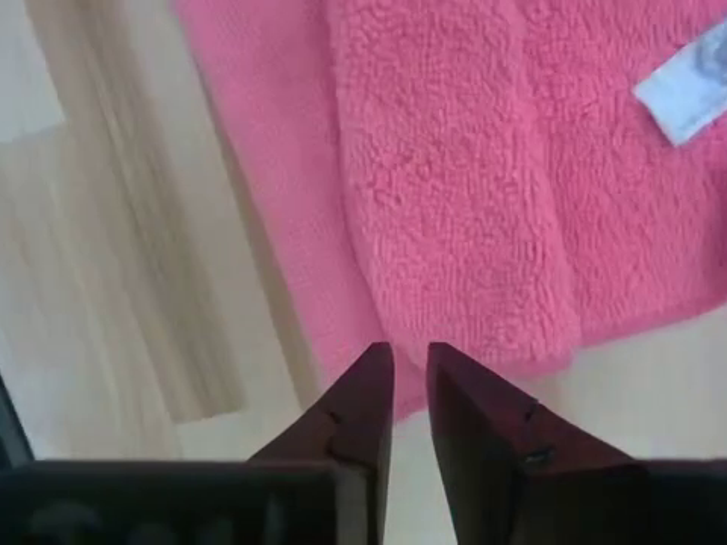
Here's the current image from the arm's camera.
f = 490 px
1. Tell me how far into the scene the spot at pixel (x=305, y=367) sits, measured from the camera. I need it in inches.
6.1 inches
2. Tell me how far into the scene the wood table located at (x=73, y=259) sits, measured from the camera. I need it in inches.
6.1 inches
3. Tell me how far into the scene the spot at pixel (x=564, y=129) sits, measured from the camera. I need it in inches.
5.4 inches
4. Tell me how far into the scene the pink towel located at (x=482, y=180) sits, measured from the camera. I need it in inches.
5.4 inches
